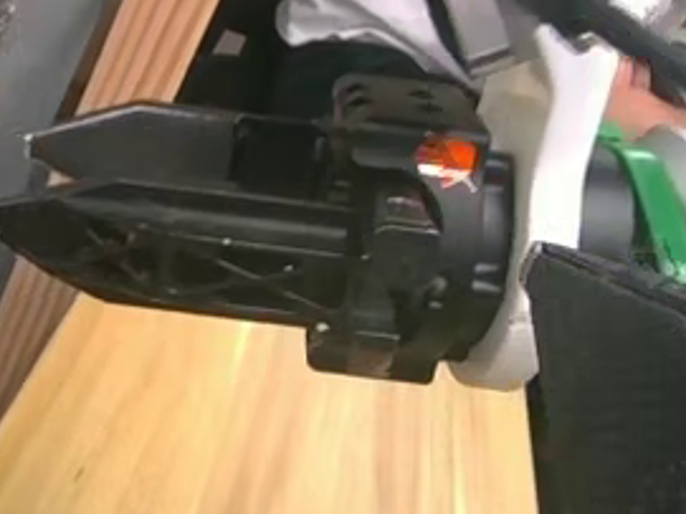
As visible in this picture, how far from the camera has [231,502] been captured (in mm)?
466

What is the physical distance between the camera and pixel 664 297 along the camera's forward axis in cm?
9.2

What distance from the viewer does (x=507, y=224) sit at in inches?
7.53

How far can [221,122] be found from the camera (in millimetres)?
210

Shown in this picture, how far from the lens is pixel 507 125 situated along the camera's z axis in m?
0.192

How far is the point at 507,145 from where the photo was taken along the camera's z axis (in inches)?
7.58

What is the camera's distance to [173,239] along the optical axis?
17.5 cm

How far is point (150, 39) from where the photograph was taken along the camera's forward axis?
51.7cm

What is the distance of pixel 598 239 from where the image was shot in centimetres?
21.3
